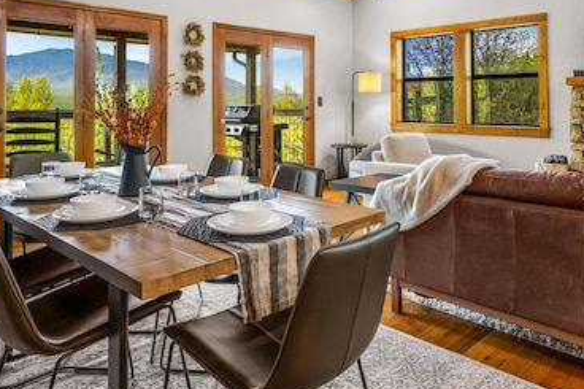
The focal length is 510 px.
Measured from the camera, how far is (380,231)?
4.14 ft

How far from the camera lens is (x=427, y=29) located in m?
6.10

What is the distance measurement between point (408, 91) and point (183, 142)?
301 cm

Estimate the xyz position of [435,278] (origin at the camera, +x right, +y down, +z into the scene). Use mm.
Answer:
(719, 413, 2568)

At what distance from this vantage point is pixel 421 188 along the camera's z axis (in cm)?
244

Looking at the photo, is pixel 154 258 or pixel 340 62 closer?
pixel 154 258

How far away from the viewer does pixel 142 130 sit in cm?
206

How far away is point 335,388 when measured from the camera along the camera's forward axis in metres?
2.17

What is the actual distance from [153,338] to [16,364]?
571 millimetres

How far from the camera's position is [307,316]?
3.96ft

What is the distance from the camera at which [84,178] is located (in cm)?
263

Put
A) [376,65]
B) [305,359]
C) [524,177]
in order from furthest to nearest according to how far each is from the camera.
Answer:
[376,65]
[524,177]
[305,359]

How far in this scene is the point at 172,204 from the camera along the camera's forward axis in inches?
81.7

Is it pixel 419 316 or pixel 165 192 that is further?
pixel 419 316

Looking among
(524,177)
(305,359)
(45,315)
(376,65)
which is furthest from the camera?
(376,65)

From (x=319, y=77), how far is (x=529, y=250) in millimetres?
4843

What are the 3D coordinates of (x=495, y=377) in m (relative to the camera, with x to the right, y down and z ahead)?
(0.87, 0.76, 2.21)

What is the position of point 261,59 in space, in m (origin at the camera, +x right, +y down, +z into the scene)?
(-0.36, -1.59, 5.96)

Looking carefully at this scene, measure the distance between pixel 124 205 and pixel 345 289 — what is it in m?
1.04

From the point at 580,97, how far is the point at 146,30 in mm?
4314

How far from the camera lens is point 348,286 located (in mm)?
1236

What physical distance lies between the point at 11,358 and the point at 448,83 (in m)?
5.25
